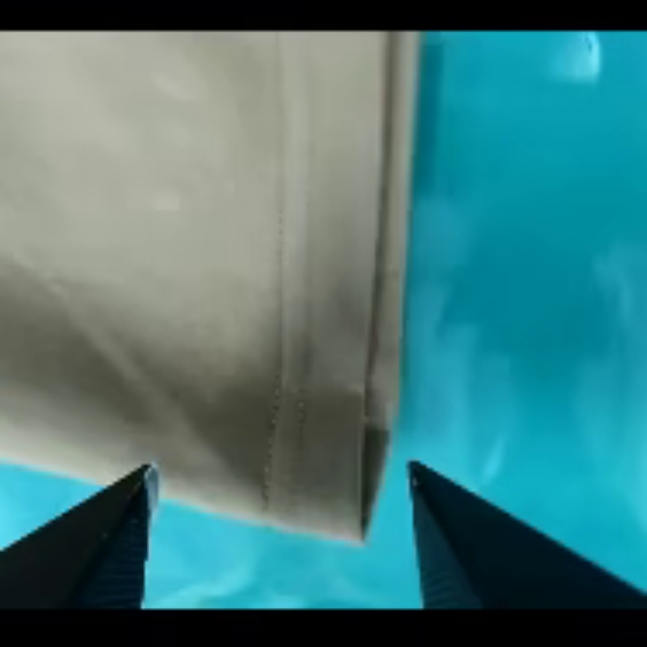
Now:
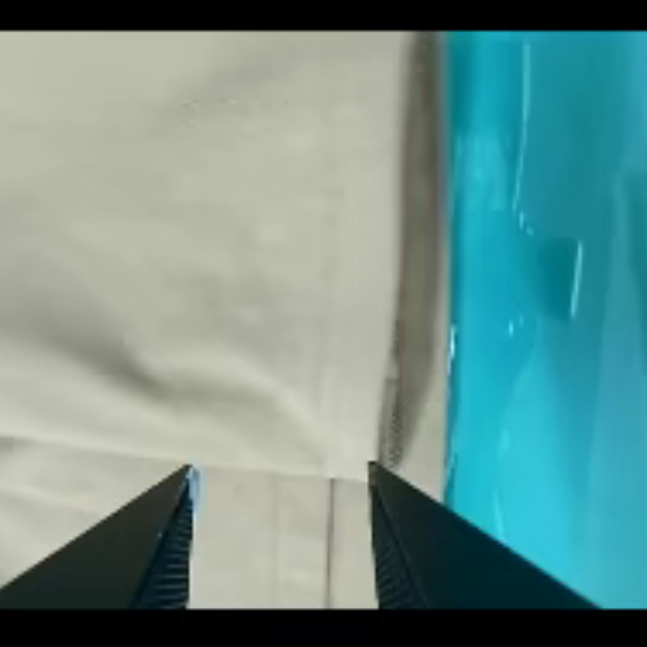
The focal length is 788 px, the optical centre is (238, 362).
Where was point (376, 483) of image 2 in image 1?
on the gripper
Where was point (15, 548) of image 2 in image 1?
out of view
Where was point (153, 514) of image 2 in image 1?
on the gripper
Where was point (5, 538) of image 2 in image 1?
out of view
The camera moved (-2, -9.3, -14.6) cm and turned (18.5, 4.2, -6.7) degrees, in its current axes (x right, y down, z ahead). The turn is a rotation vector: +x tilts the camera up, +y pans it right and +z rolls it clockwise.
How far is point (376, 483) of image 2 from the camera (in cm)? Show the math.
In image 1: it moves with the camera, so can't triangulate
Depth ≈ 15.3 cm
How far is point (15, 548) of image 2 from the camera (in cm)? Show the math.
In image 1: out of view, so can't triangulate
Depth ≈ 32.6 cm
